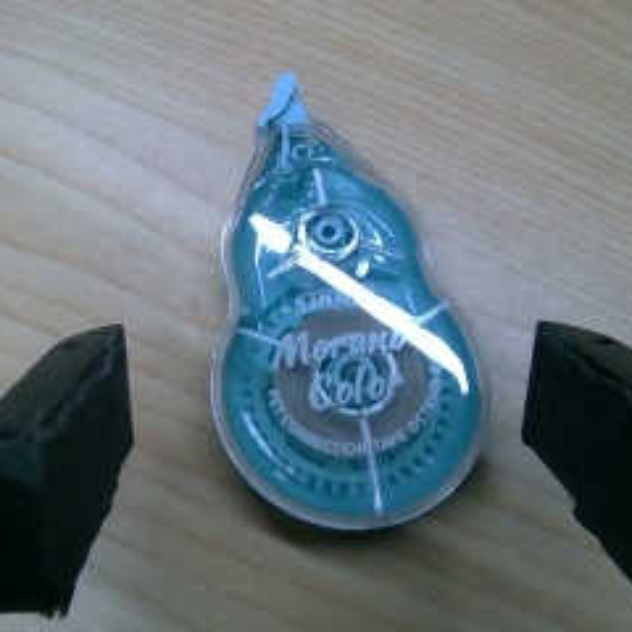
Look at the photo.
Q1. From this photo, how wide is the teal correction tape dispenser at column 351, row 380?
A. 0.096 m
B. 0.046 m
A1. B

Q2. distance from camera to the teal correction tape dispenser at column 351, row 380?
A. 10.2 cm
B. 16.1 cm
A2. A

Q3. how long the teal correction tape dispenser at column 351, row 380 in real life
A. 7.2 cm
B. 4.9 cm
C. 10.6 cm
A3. A

